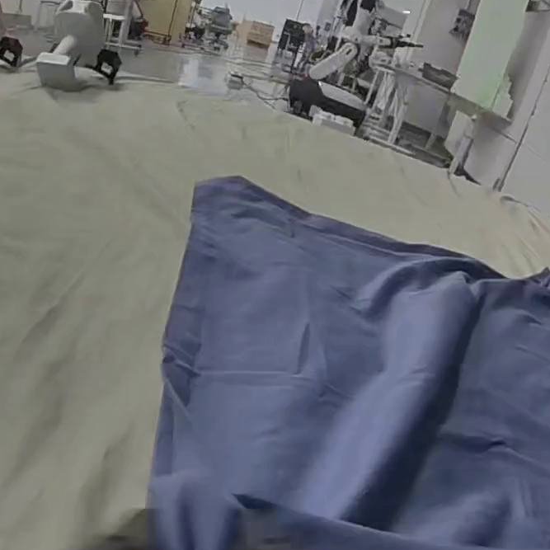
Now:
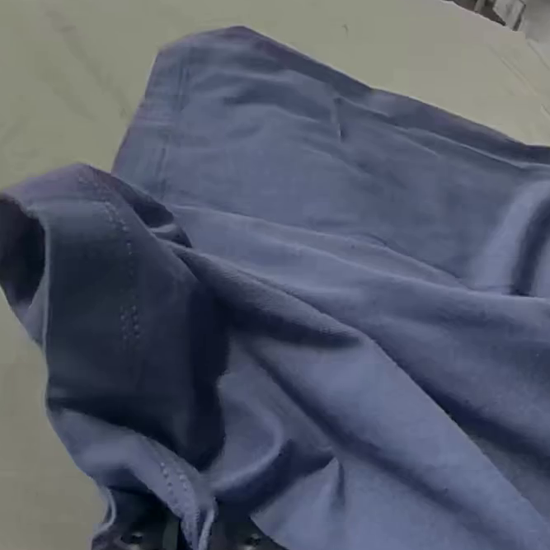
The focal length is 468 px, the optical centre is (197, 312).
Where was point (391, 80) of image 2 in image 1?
[324, 208]
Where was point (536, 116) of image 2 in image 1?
[427, 228]
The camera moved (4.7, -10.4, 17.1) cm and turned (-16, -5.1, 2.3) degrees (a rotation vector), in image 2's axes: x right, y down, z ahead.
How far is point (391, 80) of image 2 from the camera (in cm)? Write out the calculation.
Match in image 1: (324, 208)
Lens distortion: too large to triangulate
Estimated depth ≈ 28.6 cm
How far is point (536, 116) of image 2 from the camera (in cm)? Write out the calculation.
Match in image 1: (427, 228)
Lens distortion: too large to triangulate
Estimated depth ≈ 32.9 cm
